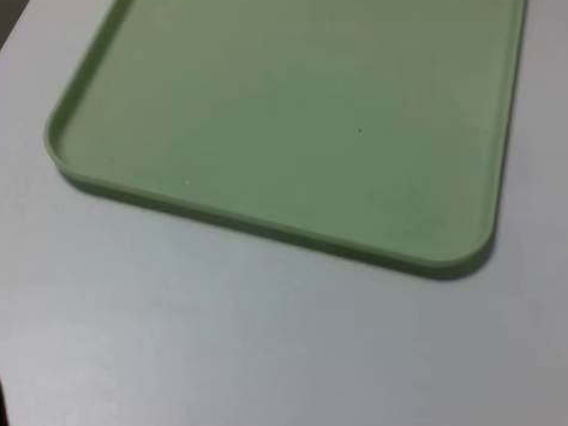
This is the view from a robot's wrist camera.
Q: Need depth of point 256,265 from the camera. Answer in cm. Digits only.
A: 40.3
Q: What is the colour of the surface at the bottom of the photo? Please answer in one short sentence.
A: The surface is a pale greyish white.
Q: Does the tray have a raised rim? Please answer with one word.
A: Yes
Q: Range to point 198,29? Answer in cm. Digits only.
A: 49.6
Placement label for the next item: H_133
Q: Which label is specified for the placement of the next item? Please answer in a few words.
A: H_133
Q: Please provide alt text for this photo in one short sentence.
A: An empty green tray with rounded corners rests on a pale surface.
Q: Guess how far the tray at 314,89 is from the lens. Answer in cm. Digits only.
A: 46.9
